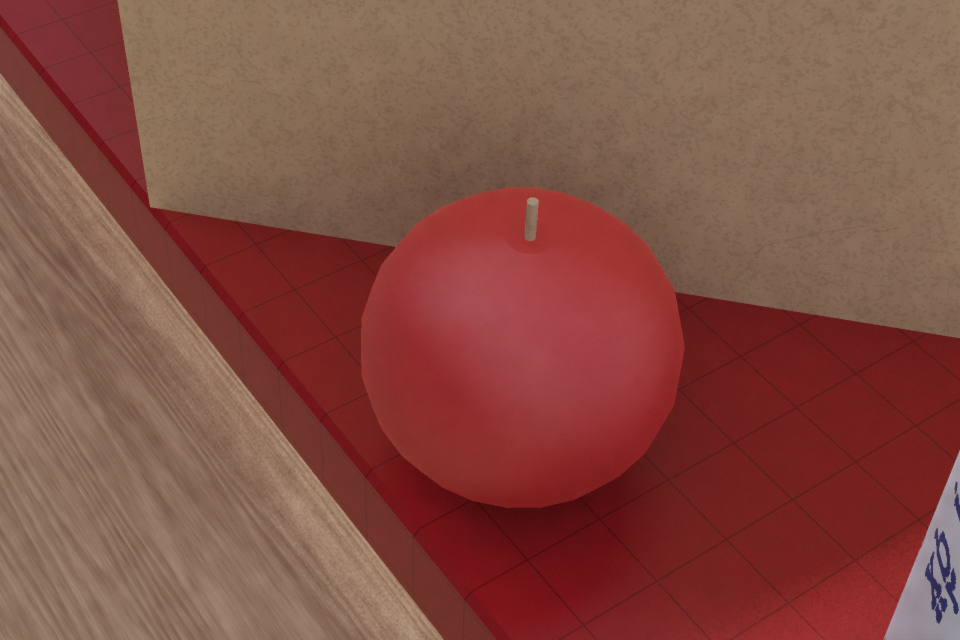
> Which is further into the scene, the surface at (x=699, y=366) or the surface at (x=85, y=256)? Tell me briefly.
I think the surface at (x=85, y=256).
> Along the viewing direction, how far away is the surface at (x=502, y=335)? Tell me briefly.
Maybe 0.319 m.
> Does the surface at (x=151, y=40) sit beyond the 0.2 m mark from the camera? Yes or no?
yes
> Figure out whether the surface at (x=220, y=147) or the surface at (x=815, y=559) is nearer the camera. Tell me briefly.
The surface at (x=815, y=559) sits closer.
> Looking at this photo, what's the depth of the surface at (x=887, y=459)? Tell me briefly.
It's about 0.380 m away.
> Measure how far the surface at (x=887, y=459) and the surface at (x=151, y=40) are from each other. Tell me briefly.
Roughly 0.213 m.
